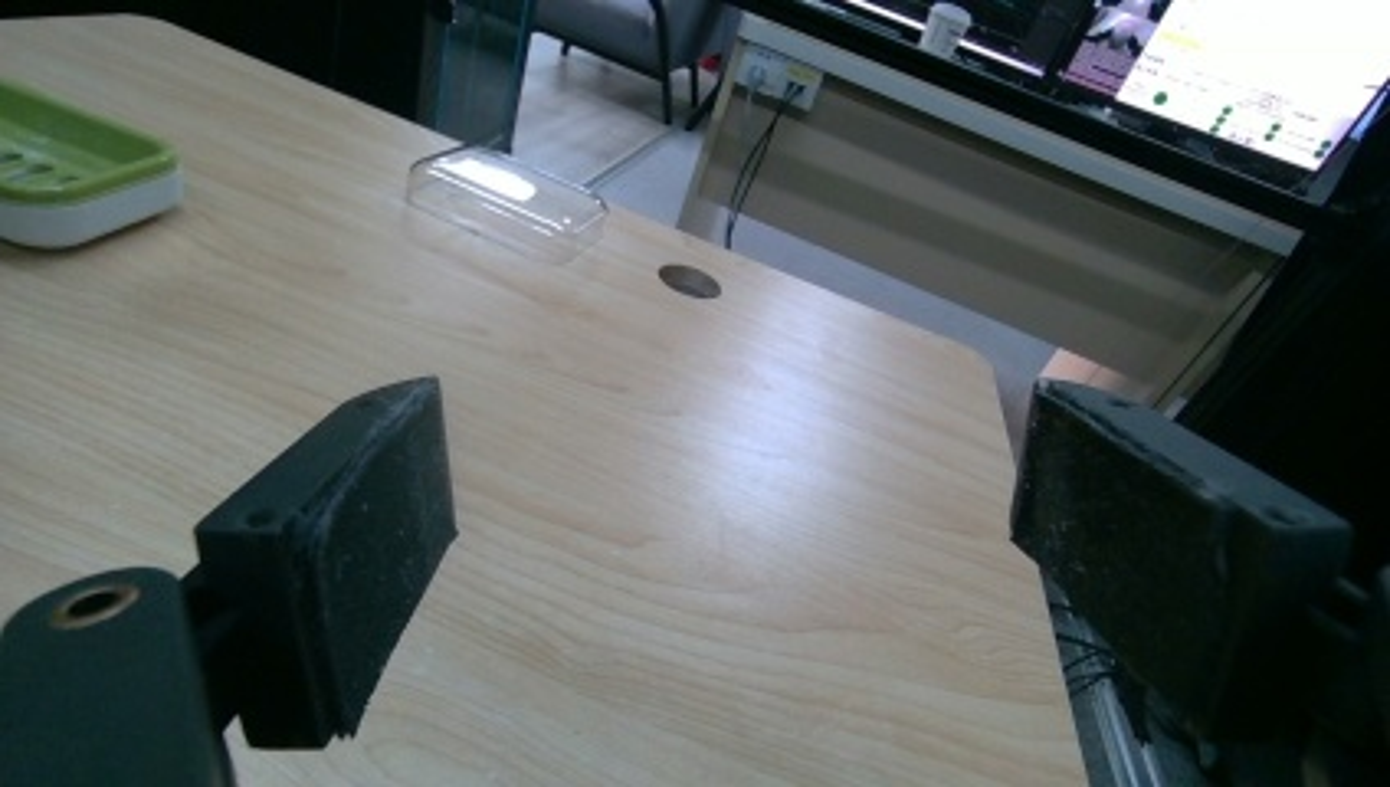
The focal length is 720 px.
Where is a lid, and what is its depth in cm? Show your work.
Pixel: (509, 198)
Edges: (417, 162), (591, 238)
Span in the image = √((591 − 417)² + (238 − 162)²) = 190 px
True span ≈ 13.2 cm
Distance = focal length × true span / span in the image = 720 × 13.2 / 190 = 50.0 cm
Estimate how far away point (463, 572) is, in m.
0.285
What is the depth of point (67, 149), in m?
0.390
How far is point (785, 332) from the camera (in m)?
0.533
